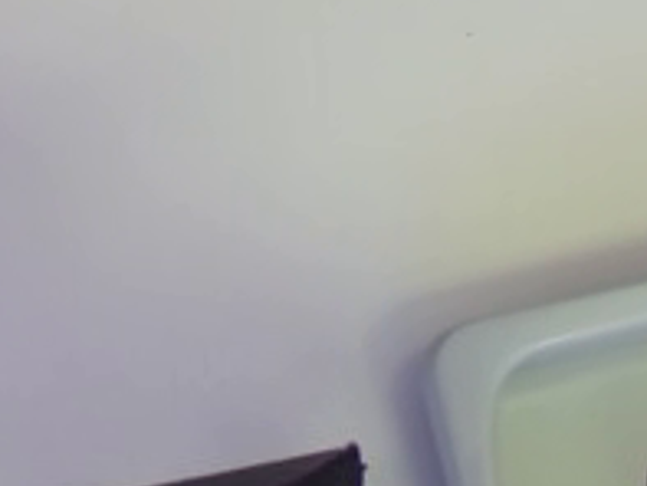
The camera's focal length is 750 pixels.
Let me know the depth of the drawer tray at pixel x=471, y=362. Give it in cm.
17.2
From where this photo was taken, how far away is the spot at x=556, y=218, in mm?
220
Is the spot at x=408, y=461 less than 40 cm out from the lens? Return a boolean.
true
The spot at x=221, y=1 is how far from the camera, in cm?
23.1
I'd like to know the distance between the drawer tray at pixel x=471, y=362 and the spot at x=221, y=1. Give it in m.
0.139
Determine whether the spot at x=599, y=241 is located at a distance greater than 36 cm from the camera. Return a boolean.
false
